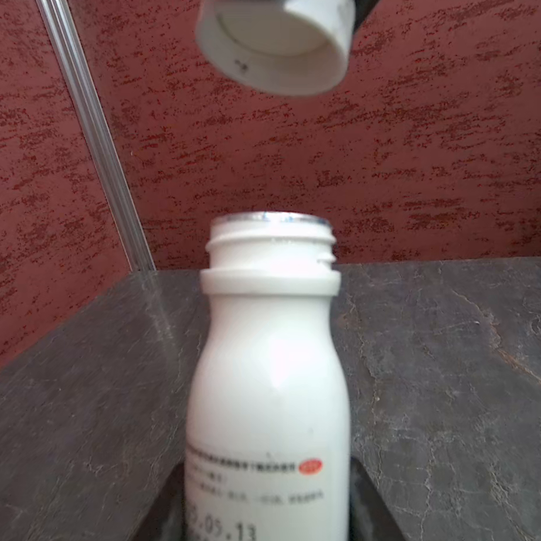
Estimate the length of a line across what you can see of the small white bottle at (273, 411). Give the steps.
Real span ≈ 3.1 cm
Endpoints: (187, 410), (350, 413)
Apparent span = √((350 − 187)² + (413 − 410)²) = 163 px
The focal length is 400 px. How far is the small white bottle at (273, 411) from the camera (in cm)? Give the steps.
Depth = focal length × real span ÷ apparent span = 400 × 3.1 ÷ 163 = 7.6 cm
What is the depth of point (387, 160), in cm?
57.2
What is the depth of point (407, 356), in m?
0.378
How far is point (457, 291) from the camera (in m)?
0.458
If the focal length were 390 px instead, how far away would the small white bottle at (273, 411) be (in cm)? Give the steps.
Depth = focal length × real span ÷ apparent span = 390 × 3.1 ÷ 163 = 7.4 cm
